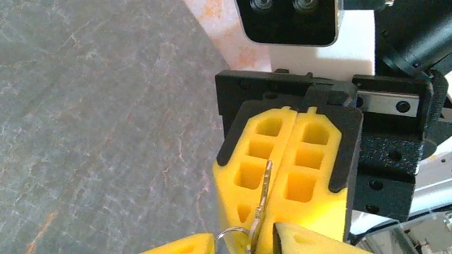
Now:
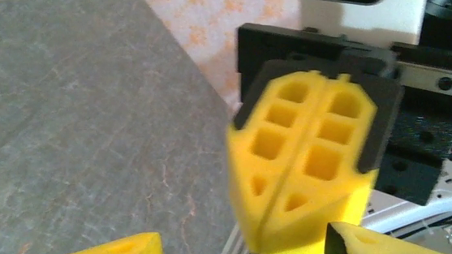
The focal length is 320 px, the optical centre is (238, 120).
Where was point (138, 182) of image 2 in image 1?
[155, 156]
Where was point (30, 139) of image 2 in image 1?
[51, 108]
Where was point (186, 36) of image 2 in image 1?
[200, 8]
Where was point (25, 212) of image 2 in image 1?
[49, 182]
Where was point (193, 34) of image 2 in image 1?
[208, 6]
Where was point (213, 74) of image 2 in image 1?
[226, 48]
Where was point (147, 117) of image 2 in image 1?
[163, 90]
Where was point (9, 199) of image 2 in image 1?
[33, 168]
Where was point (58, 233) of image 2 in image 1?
[80, 204]
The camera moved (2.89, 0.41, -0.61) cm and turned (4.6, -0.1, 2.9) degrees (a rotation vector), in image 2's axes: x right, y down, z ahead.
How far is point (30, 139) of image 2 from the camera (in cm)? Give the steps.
Same point in image 1: (51, 108)
Lens distortion: small
Corrected for the turn = (51, 108) rotated by (-4.6, 0.1, -2.9) degrees = (52, 143)
Disparity in x = 52 - 30 = 22 px
Pixels from centre = 52 - 238 = -186 px
Depth = (focal length · move right - pixels from centre · move ahead) / disparity = (320 · 2.89 - (-186) · (-0.61)) / 22 = (924.8 - 113.46) / 22 = 811.34 / 22 = 36.9 cm
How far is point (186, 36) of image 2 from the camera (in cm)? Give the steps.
Same point in image 1: (200, 8)
Lens distortion: small
Corrected for the turn = (200, 8) rotated by (-4.6, 0.1, -2.9) degrees = (197, 38)
Disparity in x = 197 - 186 = 11 px
Pixels from centre = 197 - 238 = -41 px
Depth = (focal length · move right - pixels from centre · move ahead) / disparity = (320 · 2.89 - (-41) · (-0.61)) / 11 = (924.8 - 25.01) / 11 = 899.79 / 11 = 81.8 cm
